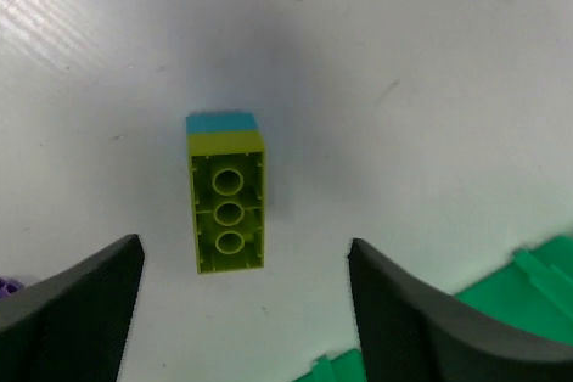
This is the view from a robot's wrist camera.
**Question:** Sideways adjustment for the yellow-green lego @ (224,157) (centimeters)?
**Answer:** Something like 1.1 centimeters left.

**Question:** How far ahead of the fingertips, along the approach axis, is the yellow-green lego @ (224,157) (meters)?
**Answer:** About 0.056 meters.

